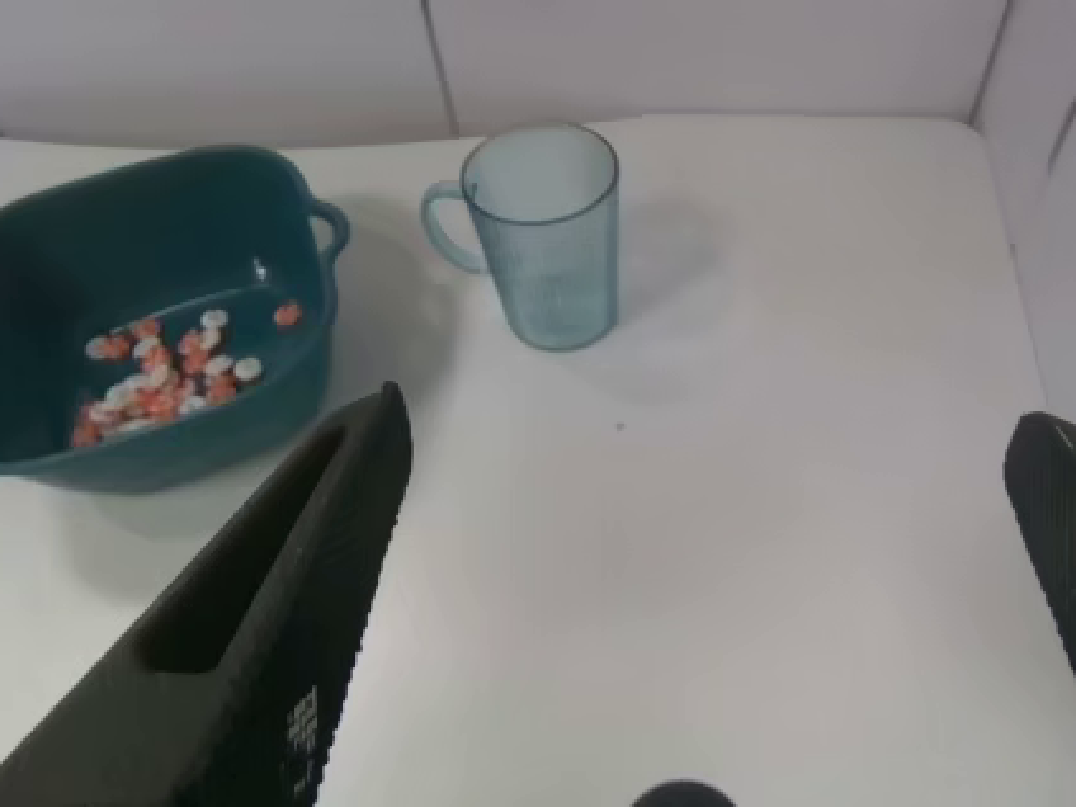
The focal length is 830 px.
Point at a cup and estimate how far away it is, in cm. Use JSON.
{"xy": [546, 239], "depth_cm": 42.4}
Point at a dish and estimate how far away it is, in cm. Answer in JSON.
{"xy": [120, 310], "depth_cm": 53.4}
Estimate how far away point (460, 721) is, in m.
0.391
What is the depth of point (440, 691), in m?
0.399
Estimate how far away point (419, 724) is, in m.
0.391
